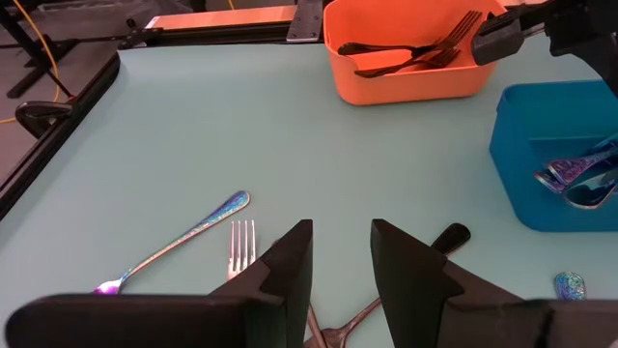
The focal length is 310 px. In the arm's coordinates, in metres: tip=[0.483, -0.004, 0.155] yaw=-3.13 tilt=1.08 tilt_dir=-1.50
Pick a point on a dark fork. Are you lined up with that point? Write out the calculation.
Dark fork: pixel (445, 57)
Going straight down, the gripper lands at: (347, 346)
Offset right in the picture ≈ 0.157 m
Offset up in the picture ≈ 0.341 m
Picture right, in the arm's axes = (cos(yaw), sin(yaw)) = (cos(-3.13), sin(-3.13)) = (-1.000, -0.012)
Picture up, in the arm's axes = (-sin(yaw), cos(yaw)) = (0.012, -1.000)
Move = offset right × picture right + offset up × picture up = 0.157 × (-1.000, -0.012) + 0.341 × (0.012, -1.000) = (-0.153, -0.343) m
Target = tip + move = (0.483, -0.004) + (-0.153, -0.343) = (0.330, -0.347) m
Distance to move = √((-0.153)² + (-0.343)²) = 0.376 m
Lined up (within 0.02 m)? 0.376 ≥ 0.02, so no
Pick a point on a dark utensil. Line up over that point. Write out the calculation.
Dark utensil: pixel (454, 237)
Going straight down, the gripper lands at: (347, 346)
Offset right in the picture ≈ 0.097 m
Offset up in the picture ≈ 0.081 m
Picture right, in the arm's axes = (cos(yaw), sin(yaw)) = (cos(-3.13), sin(-3.13)) = (-1.000, -0.012)
Picture up, in the arm's axes = (-sin(yaw), cos(yaw)) = (0.012, -1.000)
Move = offset right × picture right + offset up × picture up = 0.097 × (-1.000, -0.012) + 0.081 × (0.012, -1.000) = (-0.096, -0.082) m
Target = tip + move = (0.483, -0.004) + (-0.096, -0.082) = (0.387, -0.086) m
Distance to move = √((-0.096)² + (-0.082)²) = 0.126 m
Lined up before the move (within 0.02 m)? 0.126 ≥ 0.02, so no
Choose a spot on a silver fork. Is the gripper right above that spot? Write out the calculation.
Silver fork: pixel (241, 259)
Going straight down, the gripper lands at: (347, 346)
Offset right in the picture ≈ -0.089 m
Offset up in the picture ≈ 0.071 m
Picture right, in the arm's axes = (cos(yaw), sin(yaw)) = (cos(-3.13), sin(-3.13)) = (-1.000, -0.012)
Picture up, in the arm's axes = (-sin(yaw), cos(yaw)) = (0.012, -1.000)
Move = offset right × picture right + offset up × picture up = -0.089 × (-1.000, -0.012) + 0.071 × (0.012, -1.000) = (0.090, -0.070) m
Target = tip + move = (0.483, -0.004) + (0.090, -0.070) = (0.573, -0.074) m
Distance to move = √(0.090² + (-0.070)²) = 0.114 m
Lined up (within 0.02 m)? 0.114 ≥ 0.02, so no
